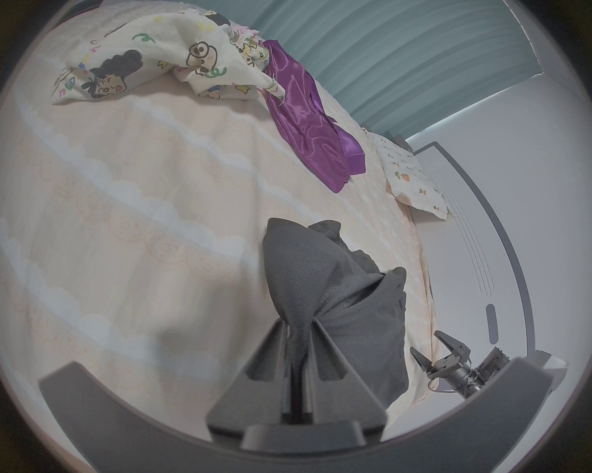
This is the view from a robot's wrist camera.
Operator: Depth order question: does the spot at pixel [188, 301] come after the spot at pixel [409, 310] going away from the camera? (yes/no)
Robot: No.
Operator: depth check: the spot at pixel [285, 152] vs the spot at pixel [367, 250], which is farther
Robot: spot at pixel [367, 250]
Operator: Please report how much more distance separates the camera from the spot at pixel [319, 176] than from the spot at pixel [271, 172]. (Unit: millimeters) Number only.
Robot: 63
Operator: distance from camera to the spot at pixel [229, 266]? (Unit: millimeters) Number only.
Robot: 103
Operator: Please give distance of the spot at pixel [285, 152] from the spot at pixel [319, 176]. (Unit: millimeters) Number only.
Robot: 62
